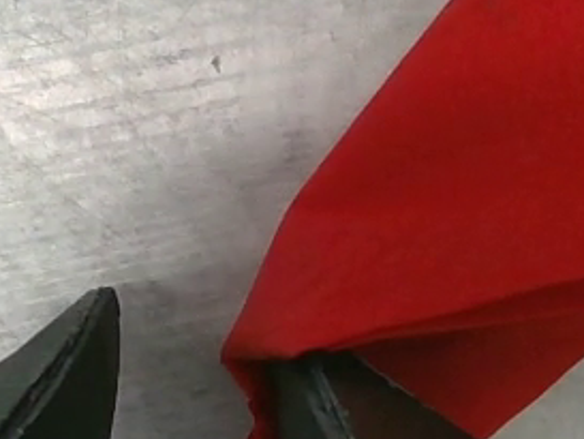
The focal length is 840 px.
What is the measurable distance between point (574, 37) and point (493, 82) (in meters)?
0.015

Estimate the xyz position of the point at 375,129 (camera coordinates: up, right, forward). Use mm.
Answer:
(15, 13, 140)

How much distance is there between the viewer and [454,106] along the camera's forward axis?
0.446 feet

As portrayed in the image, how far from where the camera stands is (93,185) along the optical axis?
5.99 inches

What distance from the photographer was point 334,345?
12.8 cm

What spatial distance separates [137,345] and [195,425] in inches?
0.73

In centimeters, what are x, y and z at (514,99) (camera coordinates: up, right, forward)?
(1.9, 3.5, 13.6)

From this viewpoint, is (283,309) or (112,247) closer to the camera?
(283,309)

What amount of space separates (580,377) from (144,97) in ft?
0.317

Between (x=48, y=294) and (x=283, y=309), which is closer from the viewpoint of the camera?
(x=283, y=309)

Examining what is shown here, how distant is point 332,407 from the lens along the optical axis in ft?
0.306

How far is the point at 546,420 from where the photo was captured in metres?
0.163

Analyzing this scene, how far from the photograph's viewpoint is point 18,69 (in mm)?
149

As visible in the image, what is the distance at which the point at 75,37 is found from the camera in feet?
0.492

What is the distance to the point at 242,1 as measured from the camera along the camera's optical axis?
0.499ft

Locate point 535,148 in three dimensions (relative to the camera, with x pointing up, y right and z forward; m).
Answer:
(0.011, 0.038, 0.136)

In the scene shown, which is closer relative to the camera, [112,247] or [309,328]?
[309,328]

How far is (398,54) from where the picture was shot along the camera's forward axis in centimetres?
15.5

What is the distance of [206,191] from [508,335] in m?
0.058

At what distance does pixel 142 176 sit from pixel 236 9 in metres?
0.035

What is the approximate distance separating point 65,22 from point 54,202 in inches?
1.29
